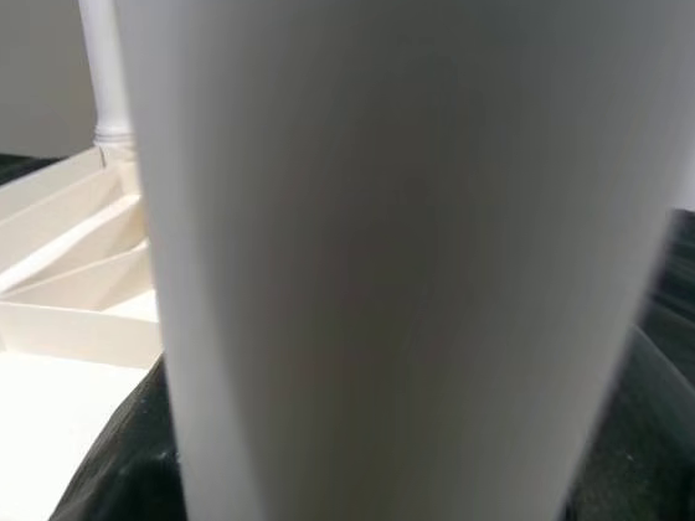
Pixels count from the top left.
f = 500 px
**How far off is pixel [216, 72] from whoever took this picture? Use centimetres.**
5

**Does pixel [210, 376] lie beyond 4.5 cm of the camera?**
Yes

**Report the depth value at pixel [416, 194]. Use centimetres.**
5

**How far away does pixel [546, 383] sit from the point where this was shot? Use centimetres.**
6

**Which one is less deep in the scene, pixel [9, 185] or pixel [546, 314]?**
pixel [546, 314]

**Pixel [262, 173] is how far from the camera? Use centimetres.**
5

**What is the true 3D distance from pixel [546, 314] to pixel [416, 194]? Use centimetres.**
2

